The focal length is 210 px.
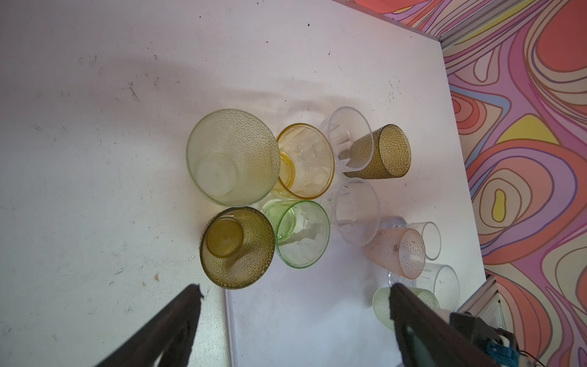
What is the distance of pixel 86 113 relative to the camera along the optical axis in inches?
8.37

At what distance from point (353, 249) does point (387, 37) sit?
1.576 ft

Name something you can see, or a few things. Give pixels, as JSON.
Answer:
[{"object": "pink dimpled glass", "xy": [396, 251]}]

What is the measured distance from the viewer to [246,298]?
27.3 centimetres

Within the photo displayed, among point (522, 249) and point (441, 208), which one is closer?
point (441, 208)

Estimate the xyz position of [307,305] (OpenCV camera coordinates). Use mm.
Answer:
(21, 180, 315)

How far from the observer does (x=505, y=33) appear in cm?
57.0

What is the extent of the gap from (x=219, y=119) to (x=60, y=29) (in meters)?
0.205

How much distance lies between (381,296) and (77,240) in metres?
0.427

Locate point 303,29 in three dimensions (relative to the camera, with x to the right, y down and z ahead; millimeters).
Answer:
(17, -255, 370)

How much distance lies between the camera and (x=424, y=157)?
524 millimetres

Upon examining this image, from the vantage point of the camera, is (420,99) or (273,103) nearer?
(273,103)

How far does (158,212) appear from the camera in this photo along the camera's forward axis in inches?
9.22

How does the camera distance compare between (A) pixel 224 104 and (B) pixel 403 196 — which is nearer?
(A) pixel 224 104

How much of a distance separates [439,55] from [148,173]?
81.6 centimetres

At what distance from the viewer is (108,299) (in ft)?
0.675

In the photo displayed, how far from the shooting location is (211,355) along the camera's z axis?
244mm

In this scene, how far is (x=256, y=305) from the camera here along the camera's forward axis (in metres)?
0.278
